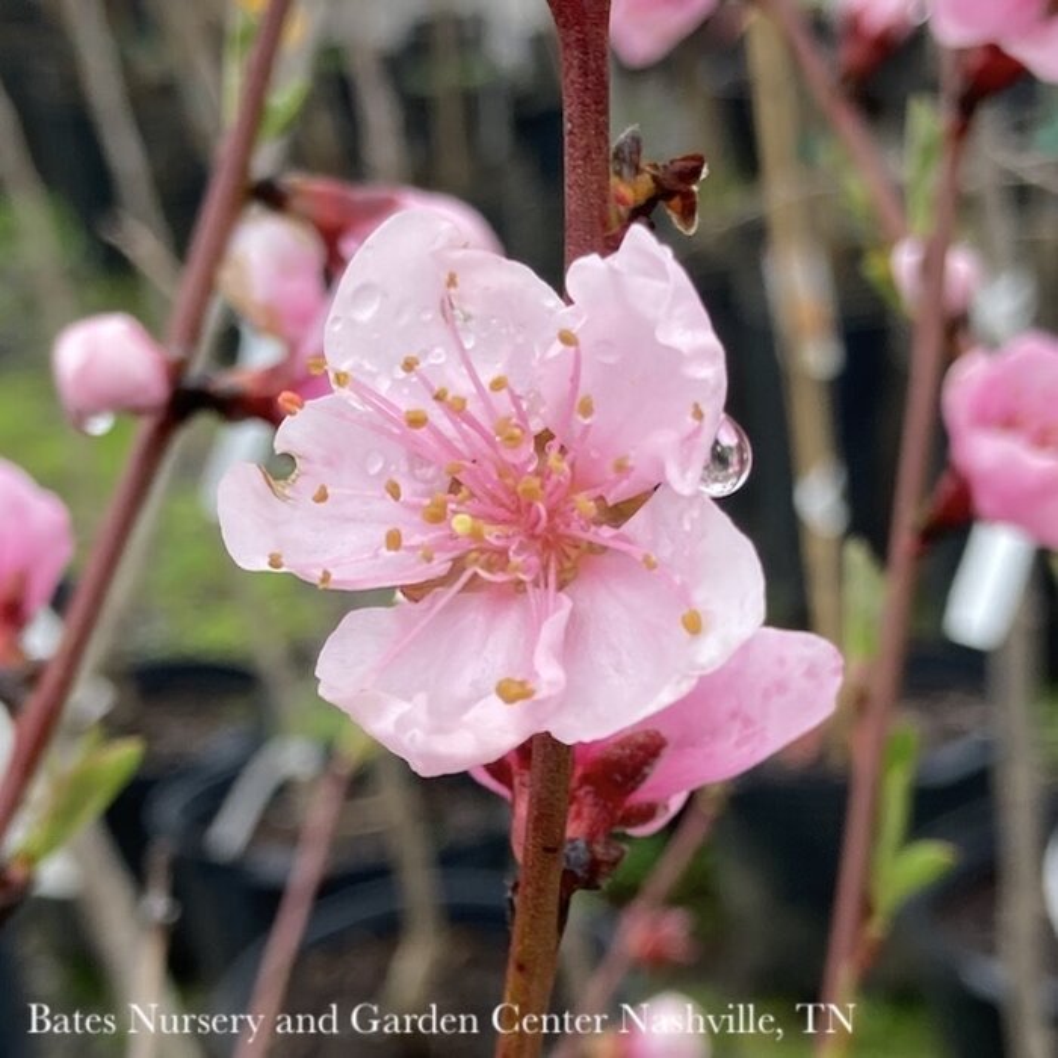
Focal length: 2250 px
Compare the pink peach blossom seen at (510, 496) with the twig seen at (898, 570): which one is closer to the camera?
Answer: The pink peach blossom.
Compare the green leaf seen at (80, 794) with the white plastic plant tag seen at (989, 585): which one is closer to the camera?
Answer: The green leaf.
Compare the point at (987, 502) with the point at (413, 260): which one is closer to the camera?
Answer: The point at (413, 260).
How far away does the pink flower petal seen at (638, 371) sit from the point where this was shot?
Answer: Around 16.1 cm.
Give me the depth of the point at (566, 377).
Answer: It's about 16.3 cm away.
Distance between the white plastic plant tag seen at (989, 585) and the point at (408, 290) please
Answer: Straight line: 14.7 cm.
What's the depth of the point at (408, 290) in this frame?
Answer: About 16.5 cm from the camera.
